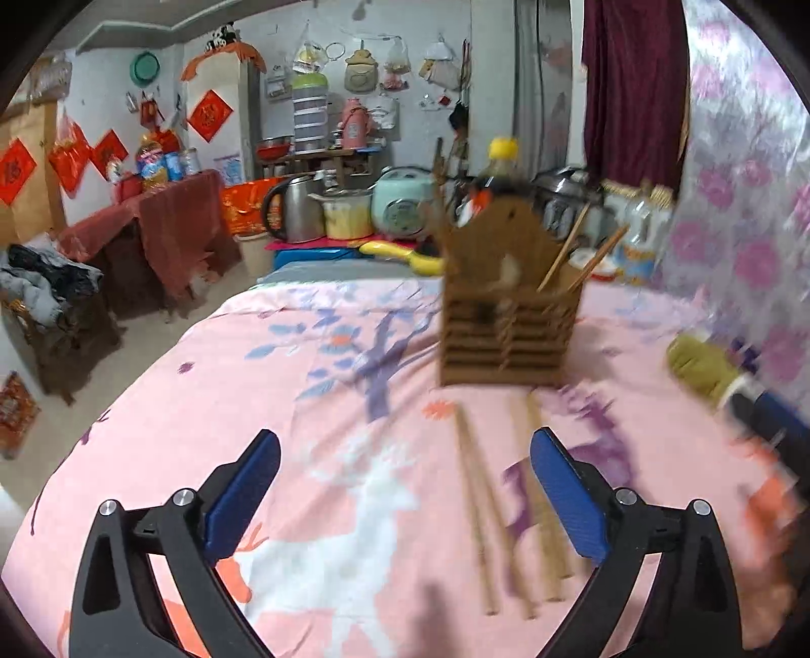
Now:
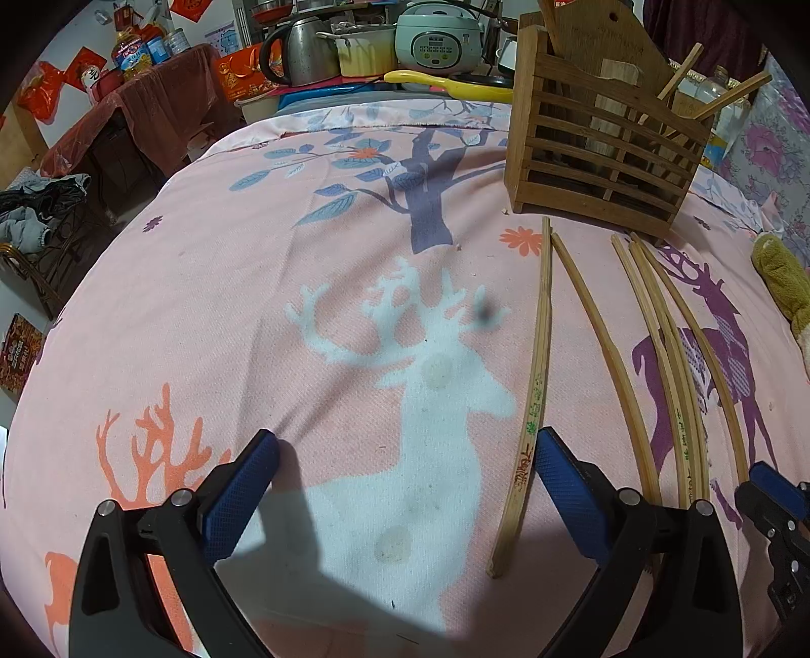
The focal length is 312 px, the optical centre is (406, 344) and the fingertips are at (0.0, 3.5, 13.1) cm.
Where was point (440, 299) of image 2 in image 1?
[380, 451]
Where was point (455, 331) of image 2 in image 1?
[388, 468]
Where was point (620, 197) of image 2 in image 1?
[516, 365]
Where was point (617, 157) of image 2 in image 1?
[509, 338]
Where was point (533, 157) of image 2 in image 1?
[447, 351]
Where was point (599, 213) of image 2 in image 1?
[503, 378]
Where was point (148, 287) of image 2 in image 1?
[194, 421]
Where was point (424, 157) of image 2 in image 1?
[381, 348]
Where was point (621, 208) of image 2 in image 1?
[519, 372]
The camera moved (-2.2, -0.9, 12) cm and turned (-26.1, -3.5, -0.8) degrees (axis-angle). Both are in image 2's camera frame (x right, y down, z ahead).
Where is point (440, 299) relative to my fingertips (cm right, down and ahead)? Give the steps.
In image 1: (380, 451)
Lens distortion: too large to triangulate
Estimated depth ~ 14.6 cm
Right of the camera = (x - centre x) * depth / focal length = (440 - 406) * 14.6 / 312 = 1.6 cm
Down from the camera = (y - centre y) * depth / focal length = (299 - 344) * 14.6 / 312 = -2.1 cm
From the fingertips = (right, down, depth) - fingertips = (1.6, -2.1, 14.6) - (0.0, 3.5, 13.1) = (1.6, -5.6, 1.5) cm
Between the fingers? no
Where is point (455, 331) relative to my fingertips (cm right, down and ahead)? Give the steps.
In image 1: (388, 468)
Lens distortion: small
Without the rotation = (388, 468) rotated by (26.1, 3.5, 0.8) degrees = (407, 320)
Disparity in x = 407 - 455 = -48 px
Pixels from centre = 407 - 406 = 1 px
Depth = (focal length * move right - pixels from centre * move ahead) / disparity = (312 * (-2.2) - 1 * 12) / (-48) = (-686.4 - 12) / (-48) = -698.4 / (-48) = 14.5 cm
Right of the camera = (x - centre x) * depth / focal length = (455 - 406) * 14.5 / 312 = 2.3 cm
Down from the camera = (y - centre y) * depth / focal length = (331 - 344) * 14.5 / 312 = -0.6 cm
From the fingertips = (right, down, depth) - fingertips = (2.3, -0.6, 14.5) - (0.0, 3.5, 13.1) = (2.3, -4.1, 1.4) cm
Between the fingers? no
